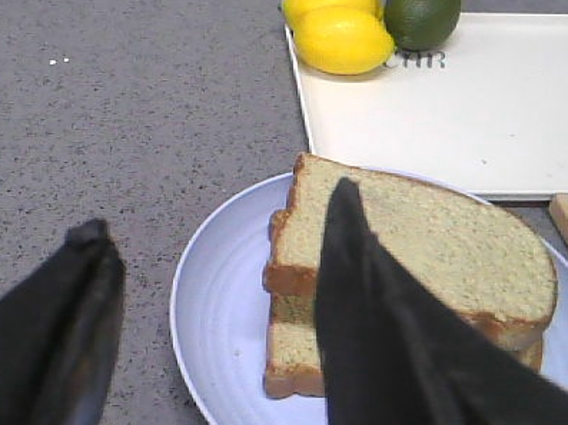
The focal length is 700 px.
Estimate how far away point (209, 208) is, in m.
0.465
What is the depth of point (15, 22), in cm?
66.3
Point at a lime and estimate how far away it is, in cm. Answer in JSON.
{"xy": [424, 0], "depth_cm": 60.9}
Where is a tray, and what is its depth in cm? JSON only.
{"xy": [532, 108], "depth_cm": 57.4}
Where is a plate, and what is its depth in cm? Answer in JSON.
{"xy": [221, 302], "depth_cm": 38.7}
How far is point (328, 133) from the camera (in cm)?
53.6
